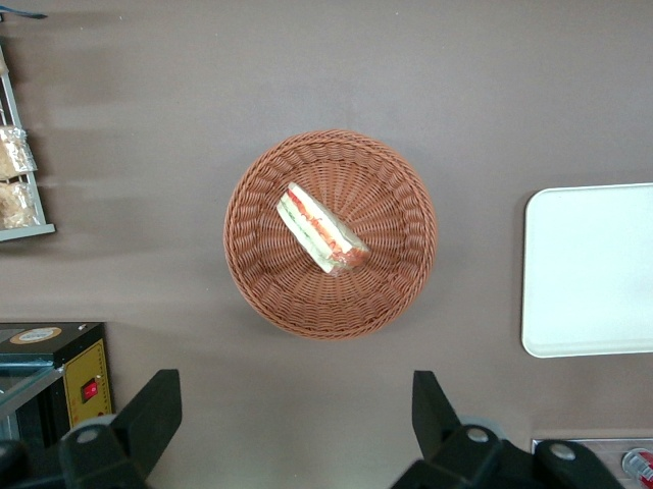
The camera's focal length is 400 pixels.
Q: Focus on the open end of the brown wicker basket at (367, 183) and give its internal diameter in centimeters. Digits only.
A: 27.4
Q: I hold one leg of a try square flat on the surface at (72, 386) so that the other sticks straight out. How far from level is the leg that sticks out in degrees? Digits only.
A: 0
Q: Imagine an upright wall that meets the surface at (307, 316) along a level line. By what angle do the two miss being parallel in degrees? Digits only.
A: 36
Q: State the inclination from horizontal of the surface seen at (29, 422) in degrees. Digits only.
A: 12
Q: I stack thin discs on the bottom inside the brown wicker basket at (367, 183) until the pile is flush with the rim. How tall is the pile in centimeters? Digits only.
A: 4.6
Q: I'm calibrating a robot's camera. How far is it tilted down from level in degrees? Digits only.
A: 81
